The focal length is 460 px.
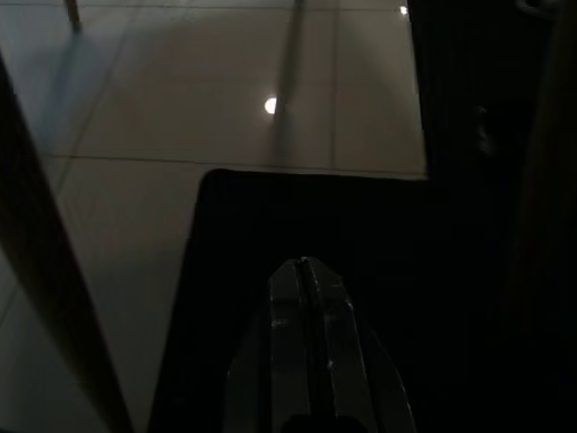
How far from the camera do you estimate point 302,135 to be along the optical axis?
3.449 ft

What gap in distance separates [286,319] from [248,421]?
19mm

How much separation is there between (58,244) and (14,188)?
0.067 metres

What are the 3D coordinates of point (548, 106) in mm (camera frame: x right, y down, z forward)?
(253, -107, 460)

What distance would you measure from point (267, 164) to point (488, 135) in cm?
46.5

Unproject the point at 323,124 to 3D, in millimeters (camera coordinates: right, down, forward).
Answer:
(78, -210, 1069)

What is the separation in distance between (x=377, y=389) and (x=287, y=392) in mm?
15

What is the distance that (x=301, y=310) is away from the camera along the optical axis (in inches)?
3.36

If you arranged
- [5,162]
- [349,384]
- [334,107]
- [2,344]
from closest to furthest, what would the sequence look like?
[349,384]
[5,162]
[2,344]
[334,107]

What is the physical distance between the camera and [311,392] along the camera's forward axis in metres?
0.071

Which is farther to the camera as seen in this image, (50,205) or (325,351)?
(50,205)

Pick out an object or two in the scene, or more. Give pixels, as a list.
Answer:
- black mat [280, 233]

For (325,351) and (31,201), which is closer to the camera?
(325,351)

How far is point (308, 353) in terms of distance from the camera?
7.5 cm

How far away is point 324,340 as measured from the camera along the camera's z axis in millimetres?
77

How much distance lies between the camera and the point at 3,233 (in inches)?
12.49

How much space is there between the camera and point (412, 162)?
39.03 inches

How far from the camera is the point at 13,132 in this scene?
0.278m
